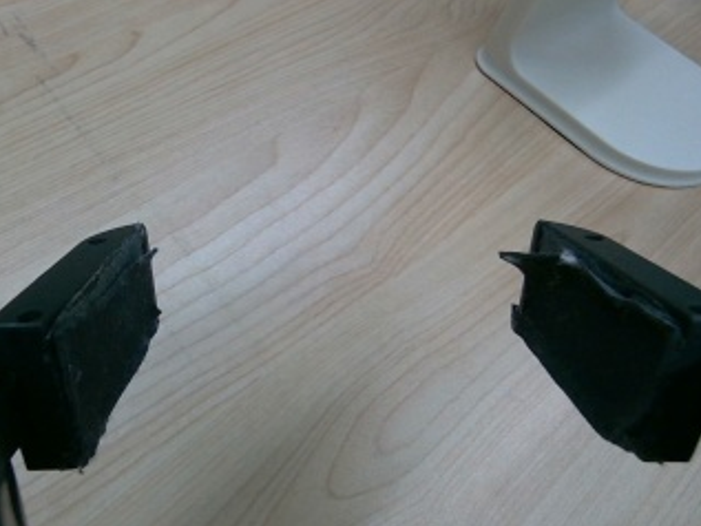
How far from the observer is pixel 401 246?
0.204m

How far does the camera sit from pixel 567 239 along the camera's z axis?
9.6 centimetres

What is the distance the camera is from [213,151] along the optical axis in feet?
0.684

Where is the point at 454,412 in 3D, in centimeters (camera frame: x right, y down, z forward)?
(3.7, 5.3, 17.5)

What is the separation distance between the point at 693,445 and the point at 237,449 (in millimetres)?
121

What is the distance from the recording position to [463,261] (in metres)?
0.206

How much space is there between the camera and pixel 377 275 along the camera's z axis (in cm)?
19.5

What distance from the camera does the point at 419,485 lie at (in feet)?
0.526

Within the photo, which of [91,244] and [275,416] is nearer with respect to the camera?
[91,244]

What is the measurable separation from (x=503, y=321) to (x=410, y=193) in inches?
2.66

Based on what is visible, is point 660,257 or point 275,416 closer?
point 275,416

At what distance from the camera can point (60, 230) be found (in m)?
0.177

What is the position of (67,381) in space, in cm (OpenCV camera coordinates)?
(-4.2, 1.8, 6.8)

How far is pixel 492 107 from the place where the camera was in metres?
0.255

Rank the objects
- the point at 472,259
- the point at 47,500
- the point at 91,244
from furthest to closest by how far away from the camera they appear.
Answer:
the point at 472,259 → the point at 47,500 → the point at 91,244

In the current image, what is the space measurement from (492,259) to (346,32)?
150 mm

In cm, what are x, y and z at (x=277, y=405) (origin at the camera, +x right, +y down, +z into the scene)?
(-2.5, 4.9, 16.3)

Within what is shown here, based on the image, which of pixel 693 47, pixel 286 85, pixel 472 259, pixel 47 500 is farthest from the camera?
pixel 693 47

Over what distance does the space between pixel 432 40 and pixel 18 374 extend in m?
0.268

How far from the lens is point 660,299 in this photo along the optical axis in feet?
0.250

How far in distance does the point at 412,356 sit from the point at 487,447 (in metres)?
0.040

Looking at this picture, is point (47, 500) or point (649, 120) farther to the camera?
point (649, 120)

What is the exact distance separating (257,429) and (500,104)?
202mm
